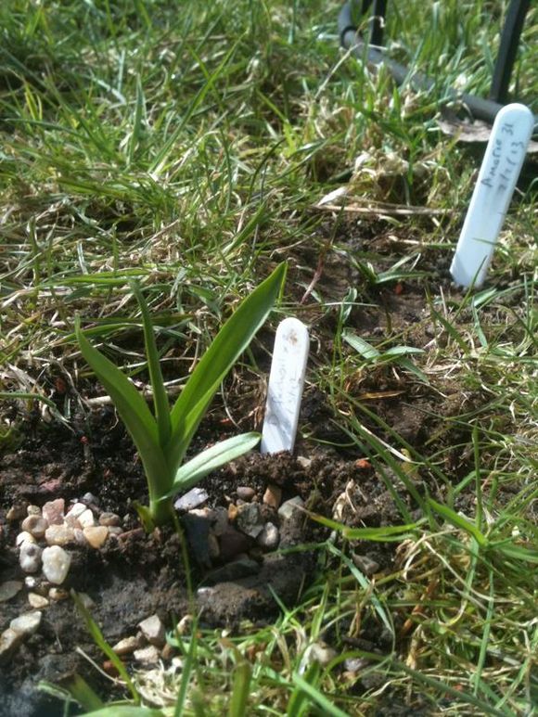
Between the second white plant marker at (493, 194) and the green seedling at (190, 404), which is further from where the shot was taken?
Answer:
The second white plant marker.
